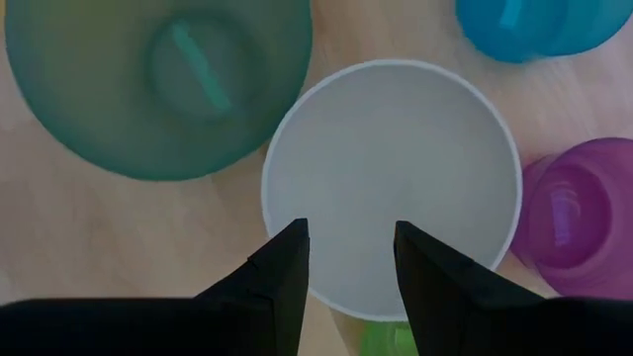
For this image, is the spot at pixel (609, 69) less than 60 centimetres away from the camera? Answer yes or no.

Yes

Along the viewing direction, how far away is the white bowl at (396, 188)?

In this image, the depth of the white bowl at (396, 188) is roughly 25.8 centimetres.

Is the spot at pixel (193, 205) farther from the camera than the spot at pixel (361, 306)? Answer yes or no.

Yes

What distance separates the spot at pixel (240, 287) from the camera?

The distance from the camera to the spot at pixel (240, 287) comes out to 6.3 centimetres.

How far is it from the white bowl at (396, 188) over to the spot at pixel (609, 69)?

Measured in 3D, the distance from the white bowl at (396, 188) to the spot at pixel (609, 69) is 20.5 centimetres.

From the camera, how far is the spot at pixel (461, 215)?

From the viewpoint of this photo, the spot at pixel (461, 215) is 22.0 centimetres away.

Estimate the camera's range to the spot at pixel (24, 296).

The distance from the camera to the spot at pixel (24, 296) comes out to 24.7 centimetres.

